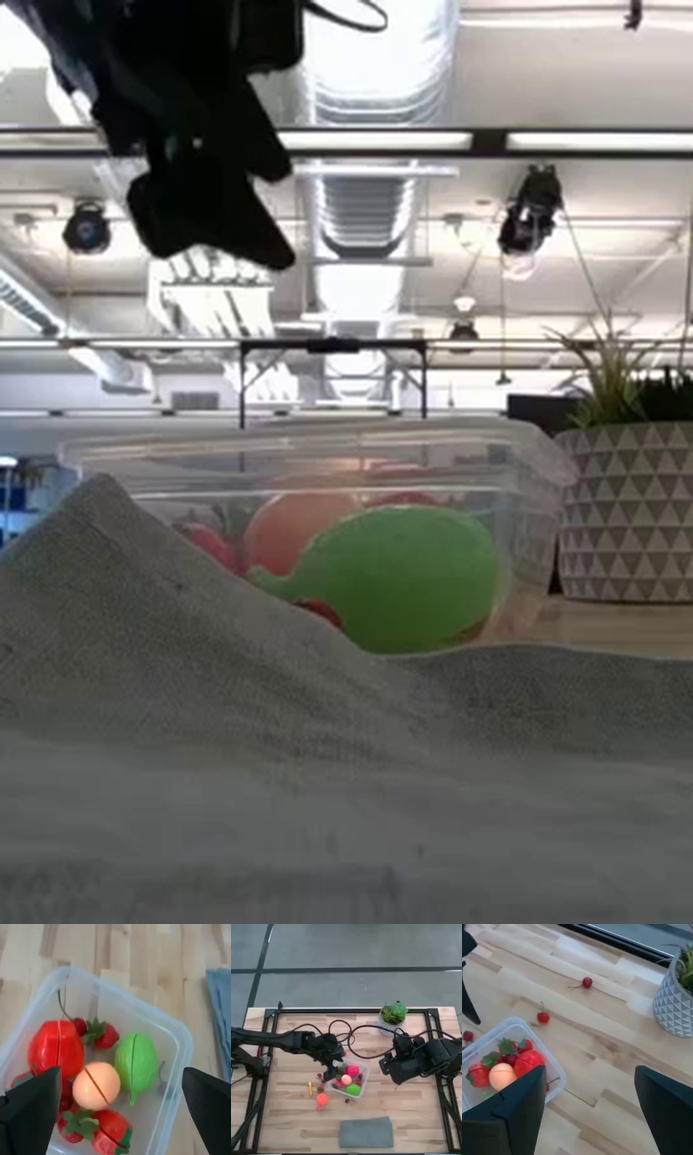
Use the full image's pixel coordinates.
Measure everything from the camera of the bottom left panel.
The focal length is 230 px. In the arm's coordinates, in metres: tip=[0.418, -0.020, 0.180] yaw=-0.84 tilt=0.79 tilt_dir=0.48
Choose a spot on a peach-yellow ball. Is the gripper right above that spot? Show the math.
Peach-yellow ball: pixel (96, 1086)
Spot straight below the gripper: (80, 1107)
Error right in the picture ≈ 0.012 m
Error up in the picture ≈ 0.018 m
Picture right, in the arm's axes = (cos(yaw), sin(yaw)) = (cos(-0.84), sin(-0.84)) = (0.667, -0.745)
Picture up, in the arm's axes = (-sin(yaw), cos(yaw)) = (0.745, 0.667)
Move = error right × picture right + error up × picture up = 0.012 × (0.667, -0.745) + 0.018 × (0.745, 0.667) = (0.021, 0.003) m
New position = tip + move = (0.418, -0.020) + (0.021, 0.003) = (0.439, -0.017) m
Distance to move = √(0.021² + 0.003²) = 0.021 m
Lined up (within 0.02 m)? 0.021 ≥ 0.02, so no
